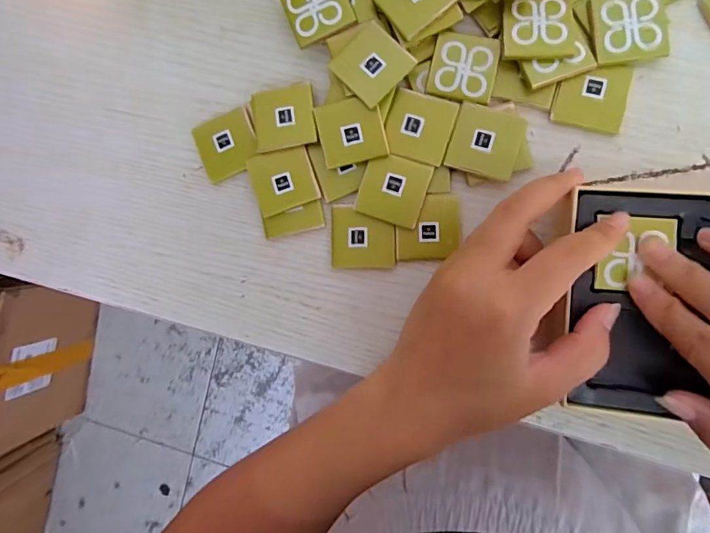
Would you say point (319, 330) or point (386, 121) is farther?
point (319, 330)

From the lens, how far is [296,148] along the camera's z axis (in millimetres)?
261

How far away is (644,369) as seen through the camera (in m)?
0.222

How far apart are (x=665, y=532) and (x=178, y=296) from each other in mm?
406

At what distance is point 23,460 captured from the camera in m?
1.041

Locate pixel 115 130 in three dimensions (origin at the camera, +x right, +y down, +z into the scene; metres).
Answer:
(-0.152, -0.087, 0.289)

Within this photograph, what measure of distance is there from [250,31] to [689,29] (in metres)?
0.243

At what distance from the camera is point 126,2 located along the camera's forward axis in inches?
11.02

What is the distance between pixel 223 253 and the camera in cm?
28.7

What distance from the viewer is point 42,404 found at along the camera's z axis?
3.287 ft

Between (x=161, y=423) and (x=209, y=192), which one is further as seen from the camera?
(x=161, y=423)

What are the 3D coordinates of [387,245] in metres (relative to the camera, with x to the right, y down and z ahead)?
(0.018, -0.014, 0.262)

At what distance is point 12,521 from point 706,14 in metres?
1.375

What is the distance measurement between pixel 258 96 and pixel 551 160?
0.171 meters

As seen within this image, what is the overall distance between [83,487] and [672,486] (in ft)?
3.943

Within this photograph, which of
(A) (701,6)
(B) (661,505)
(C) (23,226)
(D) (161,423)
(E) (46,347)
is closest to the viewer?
(A) (701,6)

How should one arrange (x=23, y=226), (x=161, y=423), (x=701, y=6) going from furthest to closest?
(x=161, y=423), (x=23, y=226), (x=701, y=6)

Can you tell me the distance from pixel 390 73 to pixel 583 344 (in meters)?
0.164

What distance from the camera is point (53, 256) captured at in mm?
304

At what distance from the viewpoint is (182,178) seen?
28.5cm

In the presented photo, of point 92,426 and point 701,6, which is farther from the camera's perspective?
point 92,426

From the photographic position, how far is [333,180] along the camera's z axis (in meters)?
0.264

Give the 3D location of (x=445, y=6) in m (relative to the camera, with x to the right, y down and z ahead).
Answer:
(0.049, -0.140, 0.233)
